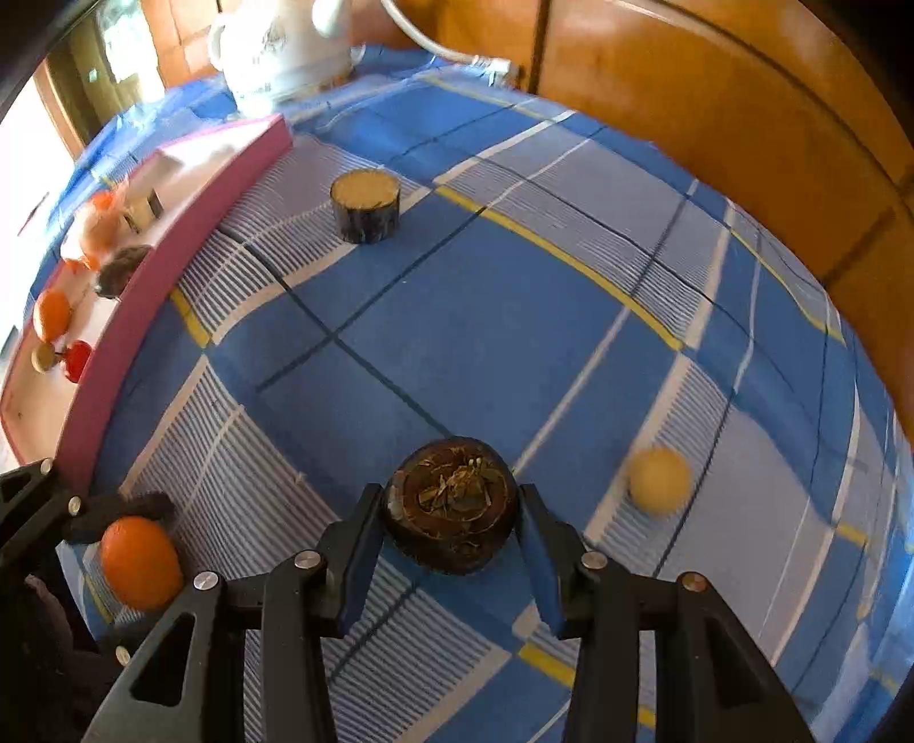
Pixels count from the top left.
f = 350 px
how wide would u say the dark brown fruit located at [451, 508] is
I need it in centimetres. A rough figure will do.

4 cm.

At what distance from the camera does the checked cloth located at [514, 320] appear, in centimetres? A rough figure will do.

15 cm.

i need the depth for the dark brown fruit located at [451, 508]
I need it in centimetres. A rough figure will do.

10 cm.

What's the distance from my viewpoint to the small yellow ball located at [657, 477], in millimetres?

113 mm.

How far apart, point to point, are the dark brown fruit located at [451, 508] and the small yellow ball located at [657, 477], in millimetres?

79 mm.

